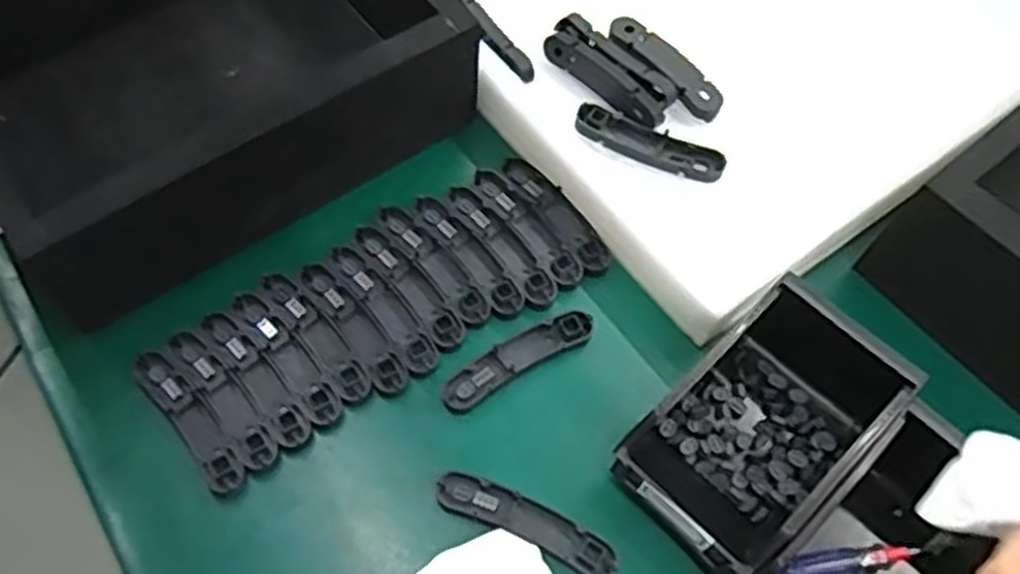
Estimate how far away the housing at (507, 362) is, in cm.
58.8
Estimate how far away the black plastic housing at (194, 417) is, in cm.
56.7
